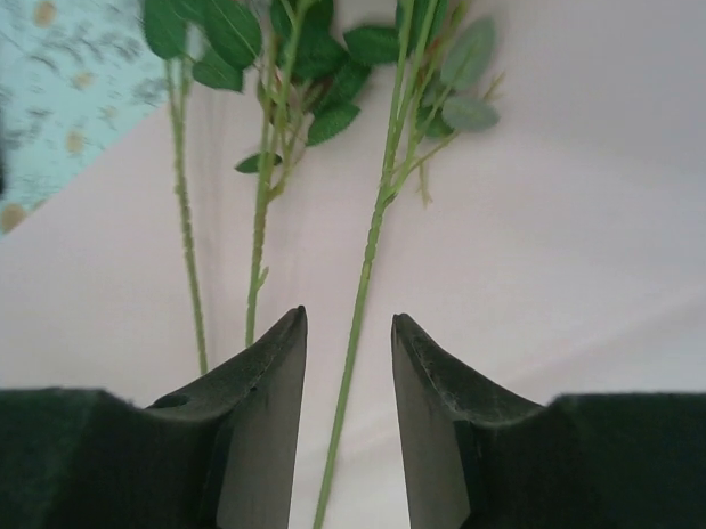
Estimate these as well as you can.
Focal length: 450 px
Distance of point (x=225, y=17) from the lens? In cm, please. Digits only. 23.3
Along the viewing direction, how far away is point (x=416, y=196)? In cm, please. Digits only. 25.4
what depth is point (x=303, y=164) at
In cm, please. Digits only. 27.6
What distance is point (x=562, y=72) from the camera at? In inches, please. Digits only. 9.0
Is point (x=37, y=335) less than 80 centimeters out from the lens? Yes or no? Yes.
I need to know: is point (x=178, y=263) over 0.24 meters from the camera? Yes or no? Yes.
